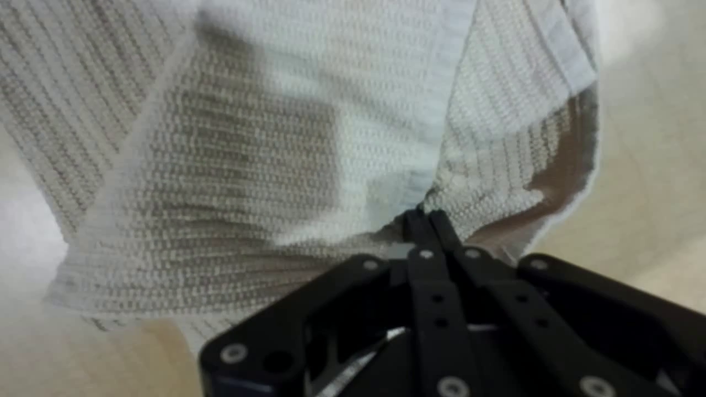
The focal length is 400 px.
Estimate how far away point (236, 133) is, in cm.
15.1
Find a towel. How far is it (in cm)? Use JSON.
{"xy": [234, 128], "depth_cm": 15.0}
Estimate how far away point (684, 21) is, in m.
0.17
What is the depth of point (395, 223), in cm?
17.0
